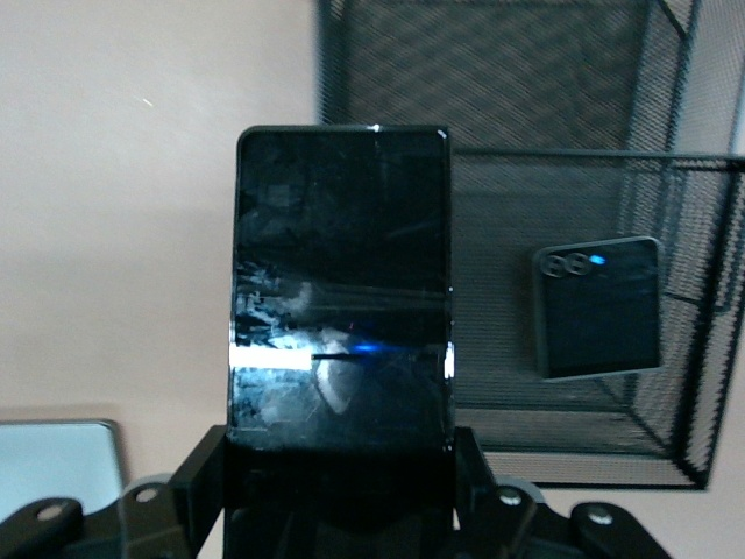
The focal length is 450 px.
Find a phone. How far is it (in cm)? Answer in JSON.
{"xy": [596, 288], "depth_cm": 26.1}
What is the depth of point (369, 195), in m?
0.143
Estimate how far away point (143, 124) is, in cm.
38.3
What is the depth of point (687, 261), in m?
0.293
